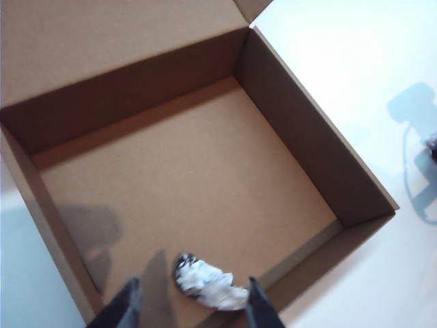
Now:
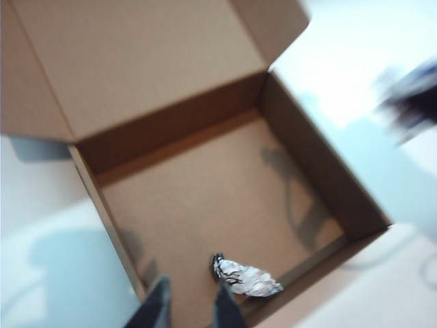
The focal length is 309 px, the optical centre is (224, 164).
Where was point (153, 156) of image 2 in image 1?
[109, 131]
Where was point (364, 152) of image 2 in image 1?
[356, 127]
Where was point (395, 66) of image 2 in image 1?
[385, 34]
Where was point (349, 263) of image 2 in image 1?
hidden
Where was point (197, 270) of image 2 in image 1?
[166, 270]
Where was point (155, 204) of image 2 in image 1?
[111, 191]
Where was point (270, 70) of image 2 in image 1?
[251, 25]
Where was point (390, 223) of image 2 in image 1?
[397, 206]
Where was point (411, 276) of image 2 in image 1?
[411, 265]
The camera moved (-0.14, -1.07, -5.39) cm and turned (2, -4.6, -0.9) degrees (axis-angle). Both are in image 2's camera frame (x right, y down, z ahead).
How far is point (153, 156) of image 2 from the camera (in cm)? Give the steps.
Same point in image 1: (109, 131)
Lens distortion: small
Corrected for the turn = (109, 131) rotated by (-2, 4.6, 0.9) degrees = (137, 141)
Parallax in x = 137 - 153 = -16 px
Pixels from centre = 137 - 224 = -87 px
Depth = (focal length × move right - pixels from centre × move ahead) / parallax = (309 × (-0.14) - (-87) × (-5.39)) / (-16) = (-43.26 - 468.93) / (-16) = -512.19 / (-16) = 32.0 cm
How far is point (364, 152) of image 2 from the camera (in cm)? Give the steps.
Same point in image 1: (356, 127)
Lens distortion: small
Corrected for the turn = (356, 127) rotated by (-2, 4.6, 0.9) degrees = (386, 139)
Parallax in x = 386 - 364 = 22 px
Pixels from centre = 386 - 224 = 162 px
Depth = (focal length × move right - pixels from centre × move ahead) / parallax = (309 × (-0.14) - 162 × (-5.39)) / 22 = (-43.26 - (-873.18)) / 22 = 829.92 / 22 = 37.7 cm
